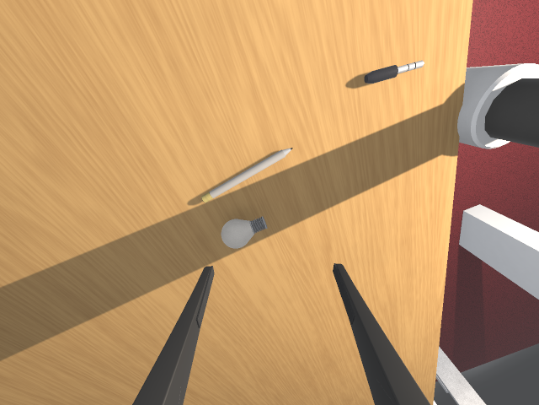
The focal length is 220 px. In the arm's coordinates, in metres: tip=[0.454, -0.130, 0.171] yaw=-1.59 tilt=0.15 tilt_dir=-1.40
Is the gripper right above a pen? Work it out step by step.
Pen: pixel (245, 175)
Going straight down, the gripper lands at: (250, 173)
Error right in the image ≈ -0.005 m
Error up in the image ≈ -0.002 m
Image right, in the arm's axes = (cos(yaw), sin(yaw)) = (cos(-1.59), sin(-1.59)) = (-0.019, -1.000)
Image up, in the arm's axes = (-sin(yaw), cos(yaw)) = (1.000, -0.019)
Move = error right · image right + error up · image up = -0.005 · (-0.019, -1.000) + (-0.002) · (1.000, -0.019) = (-0.002, 0.005) m
Goal = tip + move = (0.454, -0.130) + (-0.002, 0.005) = (0.452, -0.125) m
Distance to move = √((-0.002)² + 0.005²) = 0.005 m
Lined up (within 0.02 m)? 0.005 < 0.02, so yes
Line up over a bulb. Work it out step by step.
Bulb: pixel (241, 231)
Going straight down, the gripper lands at: (250, 173)
Error right in the image ≈ -0.016 m
Error up in the image ≈ -0.062 m
Image right, in the arm's axes = (cos(yaw), sin(yaw)) = (cos(-1.59), sin(-1.59)) = (-0.019, -1.000)
Image up, in the arm's axes = (-sin(yaw), cos(yaw)) = (1.000, -0.019)
Move = error right · image right + error up · image up = -0.016 · (-0.019, -1.000) + (-0.062) · (1.000, -0.019) = (-0.062, 0.017) m
Goal = tip + move = (0.454, -0.130) + (-0.062, 0.017) = (0.392, -0.113) m
Distance to move = √((-0.062)² + 0.017²) = 0.064 m
Lined up before moving (within 0.02 m)? 0.064 ≥ 0.02, so no
